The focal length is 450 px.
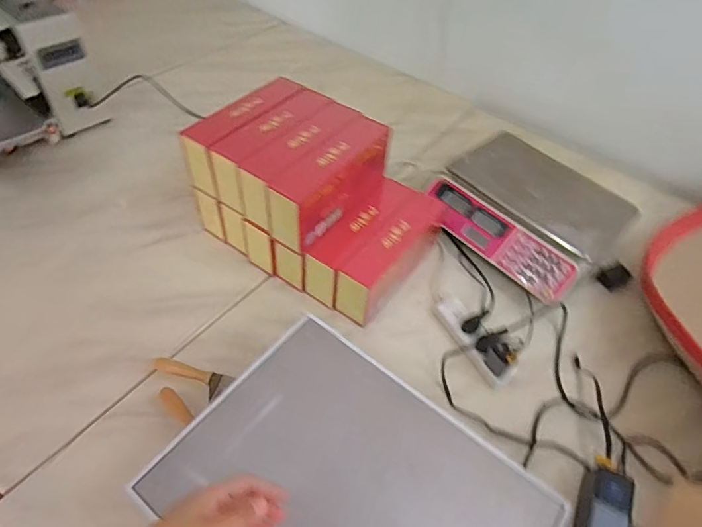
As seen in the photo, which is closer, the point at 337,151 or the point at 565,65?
the point at 337,151

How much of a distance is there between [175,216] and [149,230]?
62 mm

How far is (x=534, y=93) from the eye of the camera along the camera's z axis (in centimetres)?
132.6

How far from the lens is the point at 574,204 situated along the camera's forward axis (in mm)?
907

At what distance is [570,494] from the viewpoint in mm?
660

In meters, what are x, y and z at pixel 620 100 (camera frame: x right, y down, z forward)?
(0.729, -0.442, 1.232)

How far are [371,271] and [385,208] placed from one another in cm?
14.7

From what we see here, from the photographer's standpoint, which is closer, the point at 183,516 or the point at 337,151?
the point at 183,516

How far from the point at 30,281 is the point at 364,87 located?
3.199ft

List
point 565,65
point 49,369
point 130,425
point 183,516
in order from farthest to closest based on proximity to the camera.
point 565,65 > point 49,369 > point 130,425 > point 183,516

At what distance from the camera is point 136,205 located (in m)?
1.022

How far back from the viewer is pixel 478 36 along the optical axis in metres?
1.293

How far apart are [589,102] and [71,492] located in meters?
1.458

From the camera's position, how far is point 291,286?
86.3 cm

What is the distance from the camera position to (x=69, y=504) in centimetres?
62.8

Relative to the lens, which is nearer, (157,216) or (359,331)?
(359,331)

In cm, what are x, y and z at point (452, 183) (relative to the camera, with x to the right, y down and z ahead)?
(21.1, -16.7, 94.3)

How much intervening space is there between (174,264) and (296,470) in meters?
0.523

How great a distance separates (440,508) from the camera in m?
0.523

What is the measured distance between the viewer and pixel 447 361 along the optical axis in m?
0.757

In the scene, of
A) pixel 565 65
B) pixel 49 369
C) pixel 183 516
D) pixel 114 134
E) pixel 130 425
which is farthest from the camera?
pixel 565 65

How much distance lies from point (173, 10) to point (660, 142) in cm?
153.7

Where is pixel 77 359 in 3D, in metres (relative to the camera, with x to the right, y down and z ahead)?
(-0.473, 0.166, 0.787)
